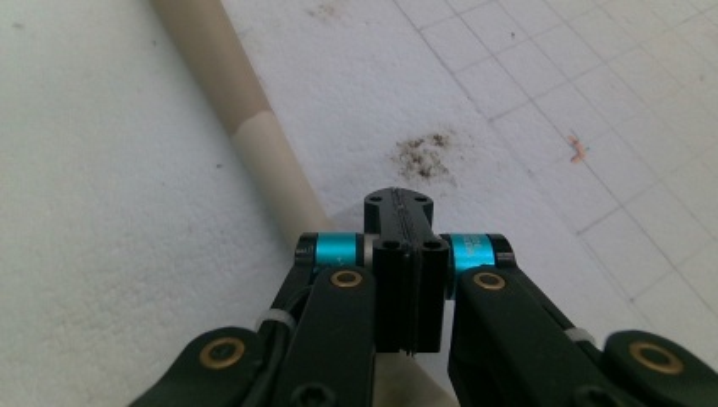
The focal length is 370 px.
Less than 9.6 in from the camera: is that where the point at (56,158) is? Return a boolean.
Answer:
true
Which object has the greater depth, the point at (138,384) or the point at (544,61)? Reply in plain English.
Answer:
the point at (544,61)
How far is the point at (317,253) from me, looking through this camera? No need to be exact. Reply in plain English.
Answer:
Maybe 3 in.
